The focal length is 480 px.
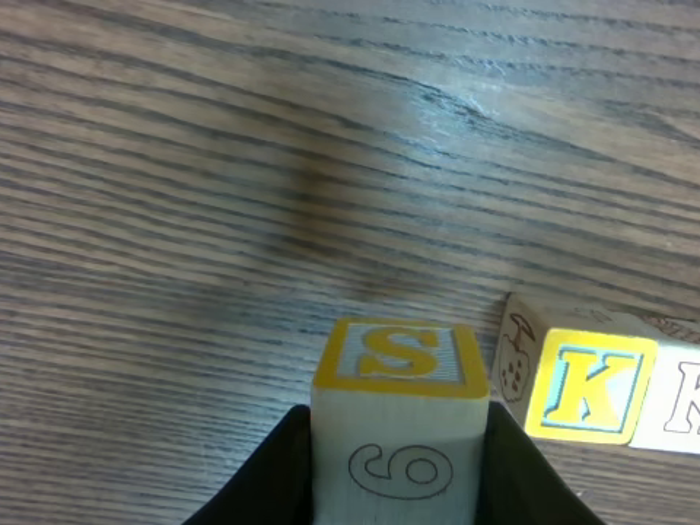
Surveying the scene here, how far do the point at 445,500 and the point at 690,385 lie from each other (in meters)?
0.078

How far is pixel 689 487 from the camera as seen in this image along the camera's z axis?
0.155m

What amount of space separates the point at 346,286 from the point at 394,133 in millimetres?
46

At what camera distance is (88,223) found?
13.6 centimetres

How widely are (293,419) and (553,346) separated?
0.213ft

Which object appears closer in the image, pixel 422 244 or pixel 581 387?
pixel 581 387

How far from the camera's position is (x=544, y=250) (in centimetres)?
13.7

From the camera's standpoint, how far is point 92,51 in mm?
127

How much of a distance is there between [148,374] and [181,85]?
83 millimetres

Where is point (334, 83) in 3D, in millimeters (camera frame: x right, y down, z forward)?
(-4, -48, 128)

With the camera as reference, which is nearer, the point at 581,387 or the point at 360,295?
the point at 581,387

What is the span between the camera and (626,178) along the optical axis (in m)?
0.133

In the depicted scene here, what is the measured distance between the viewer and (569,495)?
0.196 feet

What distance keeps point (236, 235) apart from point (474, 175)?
0.070 m

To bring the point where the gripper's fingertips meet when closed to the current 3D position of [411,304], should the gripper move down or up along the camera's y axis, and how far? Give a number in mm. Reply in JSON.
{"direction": "up", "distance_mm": 22}

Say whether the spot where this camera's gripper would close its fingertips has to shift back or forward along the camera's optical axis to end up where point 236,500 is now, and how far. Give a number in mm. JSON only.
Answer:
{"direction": "back", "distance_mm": 34}

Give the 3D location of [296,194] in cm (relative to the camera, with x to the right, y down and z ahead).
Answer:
(-1.5, -1.9, 13.4)

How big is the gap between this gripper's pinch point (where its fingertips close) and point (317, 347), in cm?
5.2

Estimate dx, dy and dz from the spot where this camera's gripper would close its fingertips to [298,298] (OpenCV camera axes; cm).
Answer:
(-2.1, -2.3, 4.6)

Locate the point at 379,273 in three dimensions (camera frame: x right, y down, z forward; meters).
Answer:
(0.009, 0.003, 0.139)

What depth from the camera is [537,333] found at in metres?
0.115

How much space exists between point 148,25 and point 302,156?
5.1cm

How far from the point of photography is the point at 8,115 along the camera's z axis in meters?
0.130

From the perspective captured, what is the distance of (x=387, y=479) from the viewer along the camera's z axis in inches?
3.19

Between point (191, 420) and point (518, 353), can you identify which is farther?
point (191, 420)
